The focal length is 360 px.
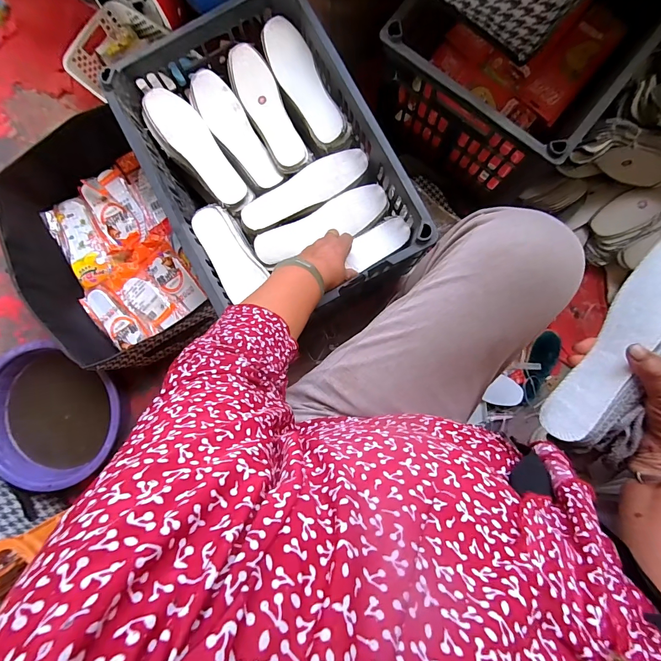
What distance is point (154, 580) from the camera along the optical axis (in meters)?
0.127

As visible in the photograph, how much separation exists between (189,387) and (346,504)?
0.150 m

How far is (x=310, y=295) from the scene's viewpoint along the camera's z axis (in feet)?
1.510

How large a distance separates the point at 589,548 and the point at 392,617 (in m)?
0.147

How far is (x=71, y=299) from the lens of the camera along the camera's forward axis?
0.744 meters

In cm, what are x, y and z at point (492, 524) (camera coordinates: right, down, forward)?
(8.8, 10.6, 19.4)

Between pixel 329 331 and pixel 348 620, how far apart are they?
0.670 m

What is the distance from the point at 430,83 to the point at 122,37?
714mm

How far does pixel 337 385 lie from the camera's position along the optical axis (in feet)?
1.232

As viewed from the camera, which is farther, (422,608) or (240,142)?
(240,142)

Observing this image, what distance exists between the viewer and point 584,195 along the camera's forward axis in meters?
0.715

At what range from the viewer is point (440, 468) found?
21.4 cm

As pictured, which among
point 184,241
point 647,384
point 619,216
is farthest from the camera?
point 619,216

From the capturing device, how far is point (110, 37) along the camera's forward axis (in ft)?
2.599

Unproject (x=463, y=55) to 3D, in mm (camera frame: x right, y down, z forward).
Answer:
(276, -570, 737)

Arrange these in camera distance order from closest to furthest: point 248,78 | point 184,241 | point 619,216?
point 184,241, point 248,78, point 619,216

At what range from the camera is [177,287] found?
30.09 inches

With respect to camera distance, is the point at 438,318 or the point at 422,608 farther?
the point at 438,318

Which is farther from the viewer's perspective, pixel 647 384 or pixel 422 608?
pixel 647 384

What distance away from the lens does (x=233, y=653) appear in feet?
0.387

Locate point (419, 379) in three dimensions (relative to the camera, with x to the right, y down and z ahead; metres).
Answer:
(0.086, 0.047, 0.344)

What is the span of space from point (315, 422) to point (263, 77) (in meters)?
0.597

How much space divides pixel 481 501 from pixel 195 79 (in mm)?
748
